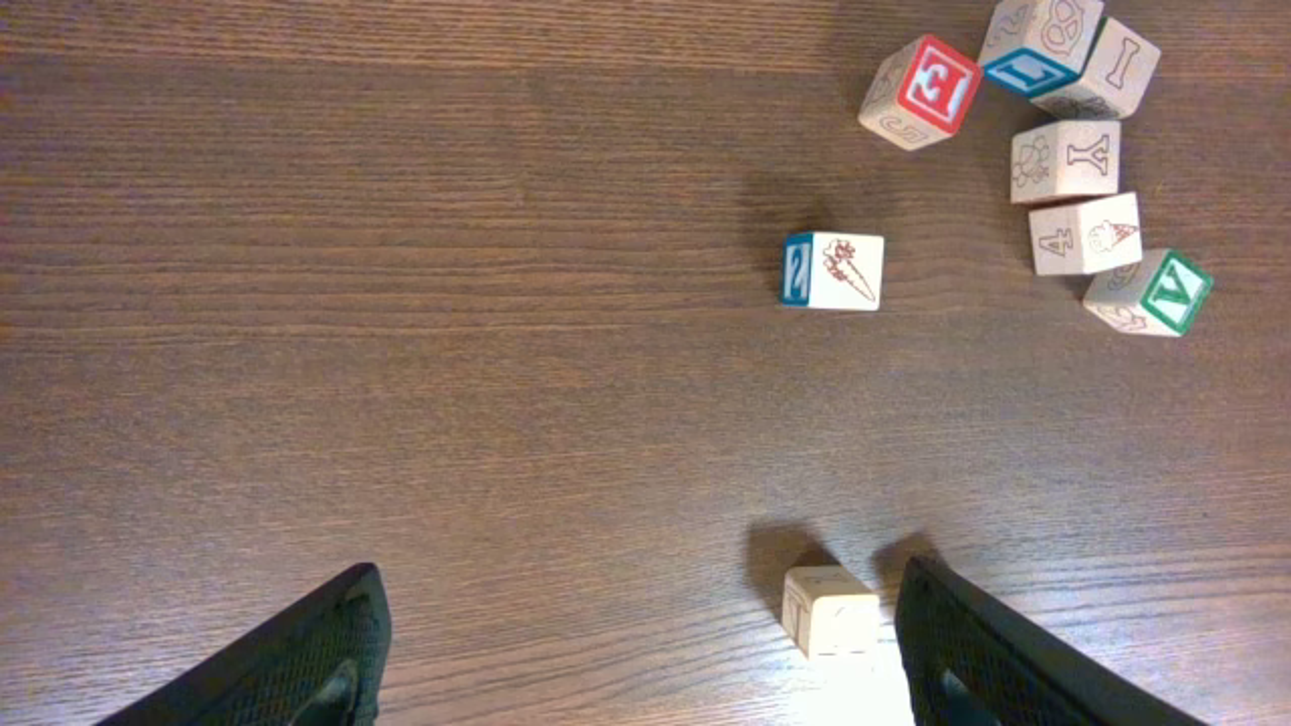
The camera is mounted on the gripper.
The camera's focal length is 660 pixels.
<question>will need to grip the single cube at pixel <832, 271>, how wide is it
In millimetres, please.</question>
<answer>40</answer>
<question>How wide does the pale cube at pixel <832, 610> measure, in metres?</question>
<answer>0.044</answer>
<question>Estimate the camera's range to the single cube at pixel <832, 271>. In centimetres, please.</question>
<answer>25.9</answer>
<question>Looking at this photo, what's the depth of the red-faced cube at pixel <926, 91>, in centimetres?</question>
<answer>25.7</answer>
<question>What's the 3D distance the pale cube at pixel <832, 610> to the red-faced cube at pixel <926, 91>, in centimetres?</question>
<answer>21.5</answer>
